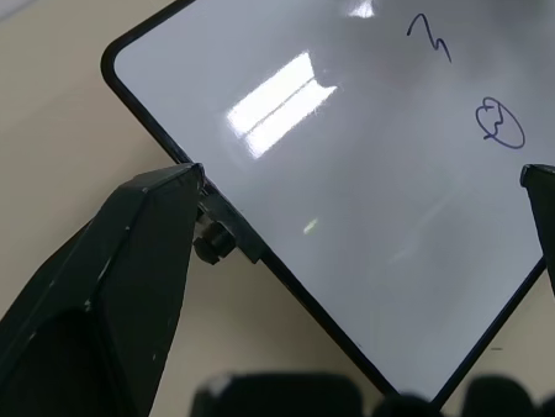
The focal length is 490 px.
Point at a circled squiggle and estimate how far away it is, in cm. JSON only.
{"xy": [498, 122], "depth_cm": 23.5}
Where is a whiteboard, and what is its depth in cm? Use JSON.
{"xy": [338, 162], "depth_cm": 20.7}
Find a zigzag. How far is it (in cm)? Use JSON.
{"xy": [432, 41], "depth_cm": 23.5}
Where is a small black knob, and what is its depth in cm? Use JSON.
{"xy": [217, 238], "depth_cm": 18.2}
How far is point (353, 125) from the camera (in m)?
0.21
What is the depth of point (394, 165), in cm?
21.4
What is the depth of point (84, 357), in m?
0.06
